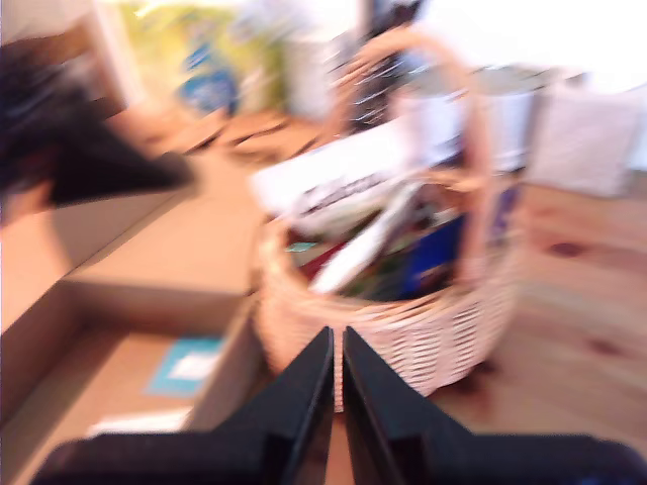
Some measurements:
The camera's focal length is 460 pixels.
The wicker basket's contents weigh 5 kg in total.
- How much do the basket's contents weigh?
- 5 kg
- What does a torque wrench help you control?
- How tightly a bolt is turned
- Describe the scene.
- A wicker basket with a tall handle sits on a wooden surface, filled with assorted packets. An open cardboard box is to its left, and black gripper fingers reach in from the bottom. The picture is blurry, with a bright background.
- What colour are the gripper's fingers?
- Black
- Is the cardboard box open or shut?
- Open
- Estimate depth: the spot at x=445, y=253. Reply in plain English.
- That's 12.4 inches.
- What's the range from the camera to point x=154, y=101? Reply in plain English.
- 35.3 inches or so.
